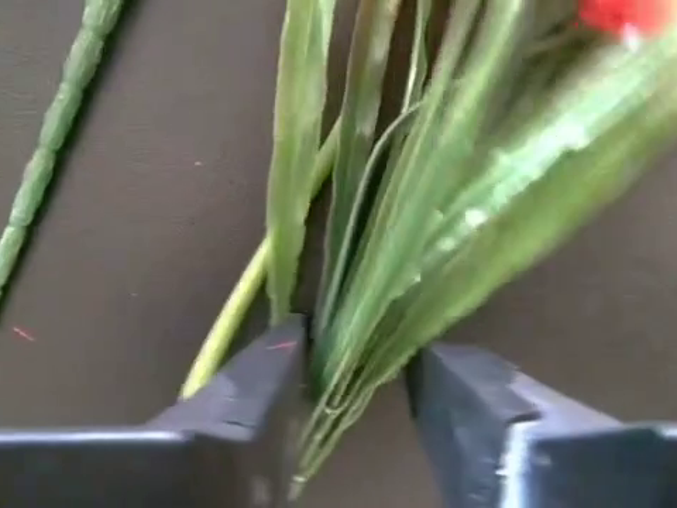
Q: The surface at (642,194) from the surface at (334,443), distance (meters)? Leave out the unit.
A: 0.088
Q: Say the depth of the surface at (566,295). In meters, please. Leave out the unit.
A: 0.108
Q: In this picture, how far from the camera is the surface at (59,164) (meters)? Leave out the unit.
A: 0.110
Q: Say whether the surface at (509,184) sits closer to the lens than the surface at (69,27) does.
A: yes
